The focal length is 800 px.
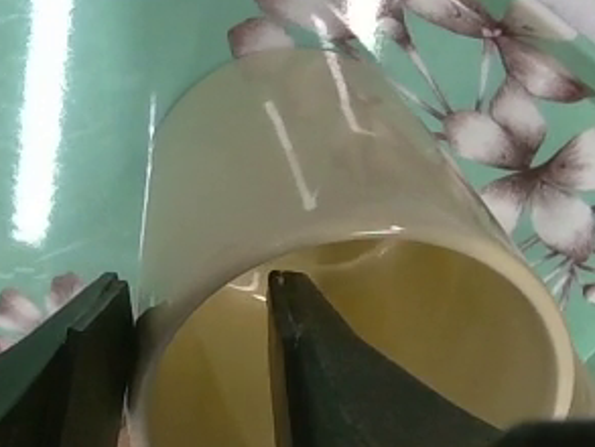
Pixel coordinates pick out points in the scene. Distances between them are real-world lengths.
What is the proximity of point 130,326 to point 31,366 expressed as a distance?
0.04m

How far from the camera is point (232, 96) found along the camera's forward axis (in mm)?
197

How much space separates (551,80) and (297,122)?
8.6 centimetres

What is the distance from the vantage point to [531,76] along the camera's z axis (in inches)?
8.73

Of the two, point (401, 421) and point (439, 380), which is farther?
point (439, 380)

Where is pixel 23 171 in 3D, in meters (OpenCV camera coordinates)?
(-0.076, -0.014, 0.215)

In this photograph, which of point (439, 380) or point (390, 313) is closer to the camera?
point (439, 380)

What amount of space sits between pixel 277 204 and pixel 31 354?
0.06 metres

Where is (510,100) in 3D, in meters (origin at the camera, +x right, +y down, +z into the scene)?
(0.059, -0.034, 0.224)

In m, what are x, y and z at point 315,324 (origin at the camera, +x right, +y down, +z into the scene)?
(0.002, 0.014, 0.114)

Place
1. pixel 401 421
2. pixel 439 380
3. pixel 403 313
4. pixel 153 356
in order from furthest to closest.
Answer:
pixel 403 313 → pixel 439 380 → pixel 153 356 → pixel 401 421

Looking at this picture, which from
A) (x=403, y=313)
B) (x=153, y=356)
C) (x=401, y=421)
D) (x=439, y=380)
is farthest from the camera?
(x=403, y=313)

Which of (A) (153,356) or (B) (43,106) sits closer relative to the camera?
(A) (153,356)

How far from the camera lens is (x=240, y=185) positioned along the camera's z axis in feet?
0.51

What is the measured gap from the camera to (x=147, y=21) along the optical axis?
0.20 meters

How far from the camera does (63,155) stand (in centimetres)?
21.4

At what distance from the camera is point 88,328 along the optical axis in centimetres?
10.8

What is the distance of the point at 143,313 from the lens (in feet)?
0.46

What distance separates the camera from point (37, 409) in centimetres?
8.6

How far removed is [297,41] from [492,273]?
0.08 meters

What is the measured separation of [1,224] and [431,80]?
0.417 feet

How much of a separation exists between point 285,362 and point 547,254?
6.60 inches

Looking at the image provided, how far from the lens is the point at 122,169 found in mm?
219
